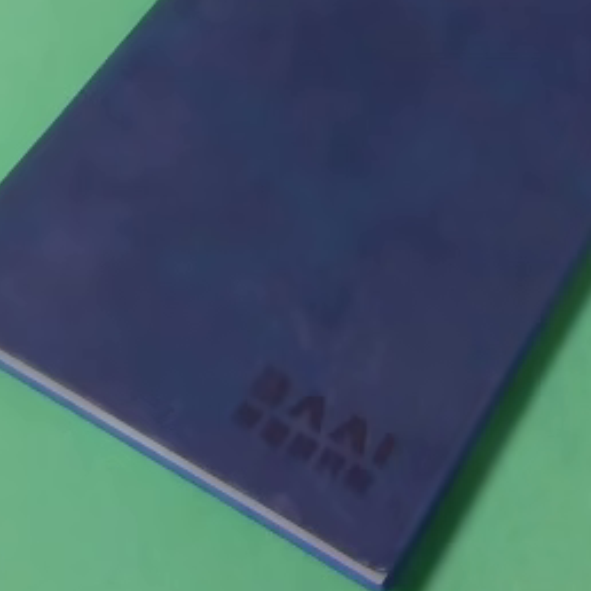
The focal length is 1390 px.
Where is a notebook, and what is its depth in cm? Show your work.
Position in the image: (317, 216)
Edge pixels: (69, 106), (515, 367)
Span in pixels = √((515 - 69)² + (367 - 106)²) = 517 px
True span ≈ 15.3 cm
Distance from the camera = focal length × true span / span in pixels = 1390 × 15.3 / 517 = 41.1 cm
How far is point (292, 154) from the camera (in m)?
0.41
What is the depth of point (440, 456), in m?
0.36
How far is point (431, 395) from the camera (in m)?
0.36
